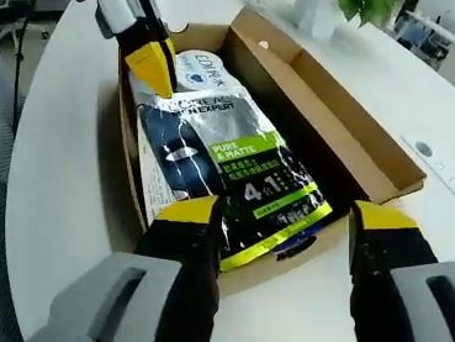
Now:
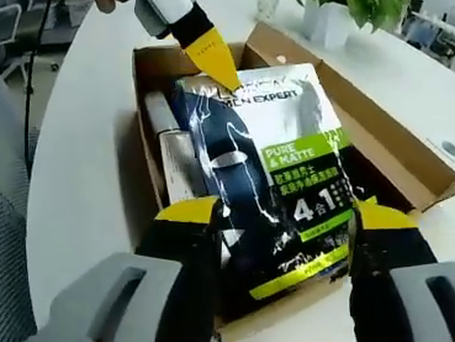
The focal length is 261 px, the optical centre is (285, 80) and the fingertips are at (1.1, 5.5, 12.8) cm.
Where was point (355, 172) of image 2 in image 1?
[315, 162]
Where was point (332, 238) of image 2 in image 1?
[284, 216]
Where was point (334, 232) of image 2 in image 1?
[285, 210]
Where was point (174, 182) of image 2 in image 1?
[146, 153]
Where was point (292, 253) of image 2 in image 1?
[248, 228]
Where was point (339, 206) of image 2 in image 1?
[285, 189]
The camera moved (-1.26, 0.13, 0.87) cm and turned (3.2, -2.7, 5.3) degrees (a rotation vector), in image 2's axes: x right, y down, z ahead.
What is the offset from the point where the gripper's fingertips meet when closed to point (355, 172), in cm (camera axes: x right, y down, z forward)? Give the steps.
Same point in image 1: (315, 162)
Lens distortion: too large to triangulate
Depth by eye ~ 18.3 cm
Right of the camera ~ 5.3 cm
Down from the camera ~ 6.9 cm
From the fingertips = (right, down, depth) - fingertips = (5.3, 6.9, 18.3) - (1.1, 5.5, 12.8) = (4.2, 1.4, 5.5) cm
Between the fingers? no
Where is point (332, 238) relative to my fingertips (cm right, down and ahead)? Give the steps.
Same point in image 1: (284, 216)
Lens distortion: too large to triangulate
Depth by eye ~ 14.7 cm
Right of the camera ~ 3.1 cm
Down from the camera ~ 10.4 cm
From the fingertips = (right, down, depth) - fingertips = (3.1, 10.4, 14.7) - (1.1, 5.5, 12.8) = (2.0, 4.9, 1.9) cm
Between the fingers? no
